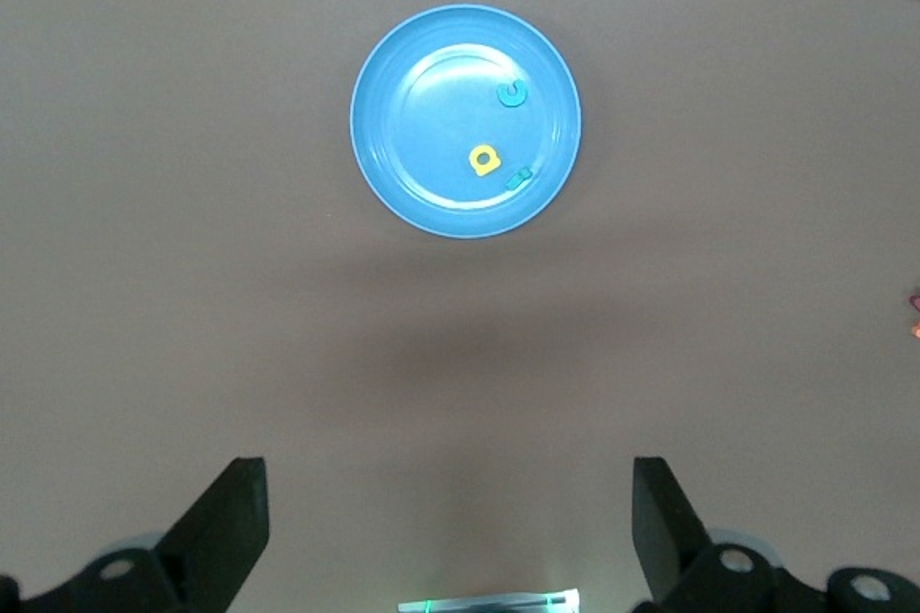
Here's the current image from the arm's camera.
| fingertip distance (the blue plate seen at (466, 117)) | 42 centimeters. |
